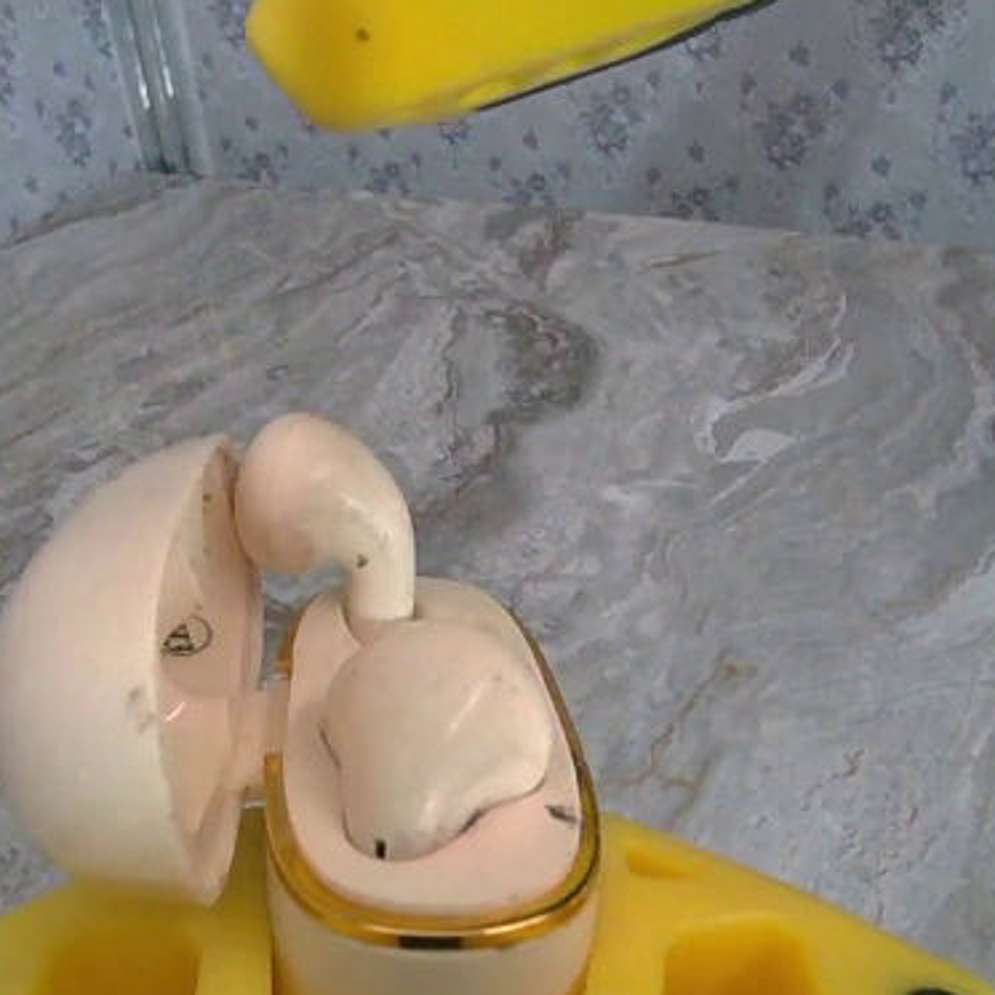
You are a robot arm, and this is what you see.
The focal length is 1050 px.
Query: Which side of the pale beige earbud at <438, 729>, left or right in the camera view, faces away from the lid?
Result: Right.
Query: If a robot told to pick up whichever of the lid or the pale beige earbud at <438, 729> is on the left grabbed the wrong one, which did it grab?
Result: The pale beige earbud.
